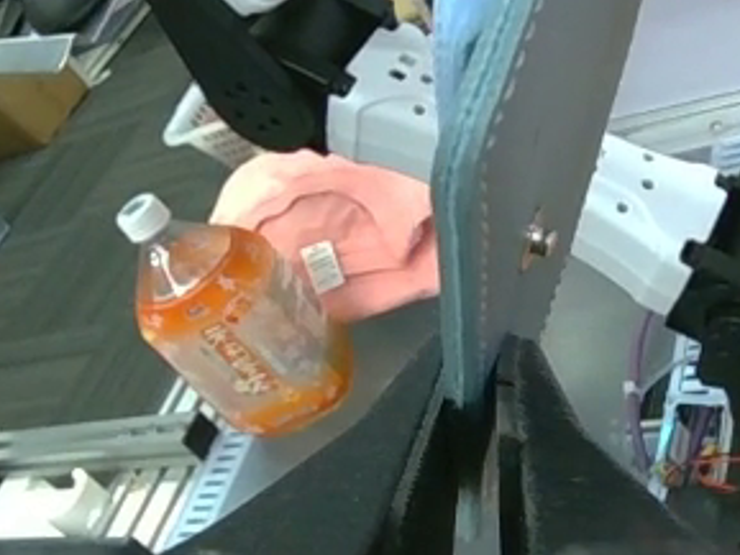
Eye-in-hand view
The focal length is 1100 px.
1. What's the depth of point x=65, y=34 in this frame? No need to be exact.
60 centimetres.
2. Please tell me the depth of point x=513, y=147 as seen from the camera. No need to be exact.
12 centimetres.
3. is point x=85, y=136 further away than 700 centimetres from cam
No.
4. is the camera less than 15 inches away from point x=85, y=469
No.
